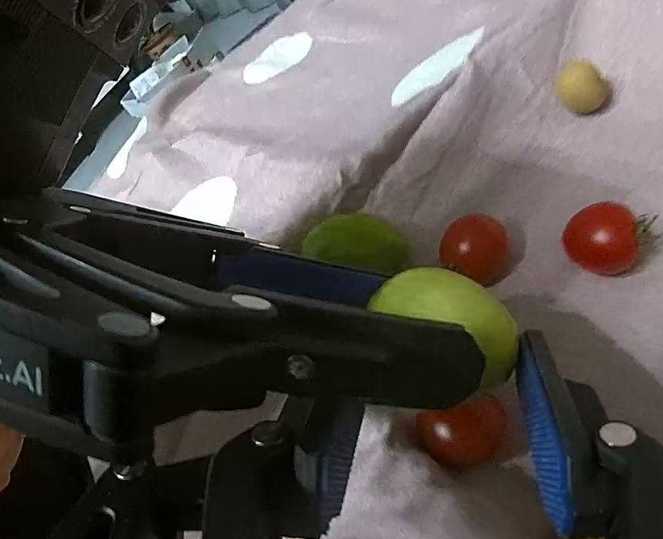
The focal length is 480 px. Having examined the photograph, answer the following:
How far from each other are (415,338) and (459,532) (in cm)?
6.5

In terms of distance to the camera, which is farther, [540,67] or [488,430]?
[540,67]

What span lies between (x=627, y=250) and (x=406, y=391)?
0.359ft

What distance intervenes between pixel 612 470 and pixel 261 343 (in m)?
0.062

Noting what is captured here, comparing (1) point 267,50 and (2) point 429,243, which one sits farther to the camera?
(1) point 267,50

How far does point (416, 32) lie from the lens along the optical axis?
31.8 centimetres

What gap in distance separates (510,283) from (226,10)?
230.4 cm

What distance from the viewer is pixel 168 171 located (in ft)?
1.205

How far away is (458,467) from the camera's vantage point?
5.39 inches

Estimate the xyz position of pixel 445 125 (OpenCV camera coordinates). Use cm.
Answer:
(5.5, -7.1, 22.2)

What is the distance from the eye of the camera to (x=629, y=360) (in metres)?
0.139

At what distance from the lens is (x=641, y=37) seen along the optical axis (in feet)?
0.645

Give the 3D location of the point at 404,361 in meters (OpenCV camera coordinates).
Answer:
(0.013, 0.017, 0.087)

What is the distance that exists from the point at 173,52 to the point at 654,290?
1160 mm

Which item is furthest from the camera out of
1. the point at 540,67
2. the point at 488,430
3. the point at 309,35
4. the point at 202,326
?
the point at 309,35

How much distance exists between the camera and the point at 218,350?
0.071 metres

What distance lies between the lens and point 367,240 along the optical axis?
200mm

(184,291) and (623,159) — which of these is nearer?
(184,291)

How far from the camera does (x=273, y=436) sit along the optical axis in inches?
3.37

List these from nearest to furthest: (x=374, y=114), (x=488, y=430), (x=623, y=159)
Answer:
(x=488, y=430)
(x=623, y=159)
(x=374, y=114)

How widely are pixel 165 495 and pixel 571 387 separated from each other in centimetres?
8.6

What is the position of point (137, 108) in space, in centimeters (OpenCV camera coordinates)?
(-45.4, -34.0, 97.1)

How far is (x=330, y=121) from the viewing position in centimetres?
30.2
